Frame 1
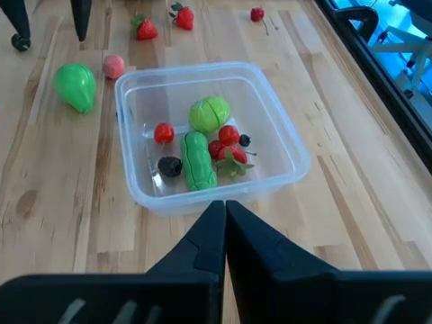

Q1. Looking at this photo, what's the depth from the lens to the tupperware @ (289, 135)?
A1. 30.1 cm

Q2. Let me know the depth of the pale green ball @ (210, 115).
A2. 34.1 cm

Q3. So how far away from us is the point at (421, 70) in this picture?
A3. 219.1 cm

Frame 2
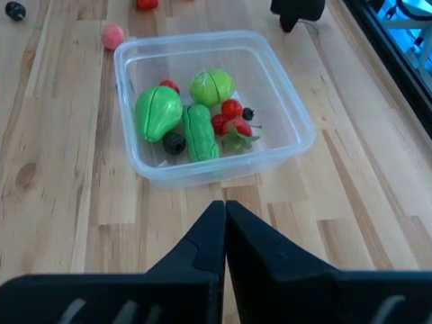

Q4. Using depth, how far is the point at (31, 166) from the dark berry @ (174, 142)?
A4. 14.9 cm

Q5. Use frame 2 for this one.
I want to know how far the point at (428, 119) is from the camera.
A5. 39.6 cm

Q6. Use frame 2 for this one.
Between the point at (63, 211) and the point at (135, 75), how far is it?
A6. 16.4 cm

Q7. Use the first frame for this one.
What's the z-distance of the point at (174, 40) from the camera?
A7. 48.4 cm

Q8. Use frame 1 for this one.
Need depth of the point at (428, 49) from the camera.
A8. 218.2 cm

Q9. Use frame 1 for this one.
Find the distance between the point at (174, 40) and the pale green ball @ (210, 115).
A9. 21.5 cm

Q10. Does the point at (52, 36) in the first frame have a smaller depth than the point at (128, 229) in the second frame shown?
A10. no

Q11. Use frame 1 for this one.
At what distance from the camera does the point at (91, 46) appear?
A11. 44.6 cm

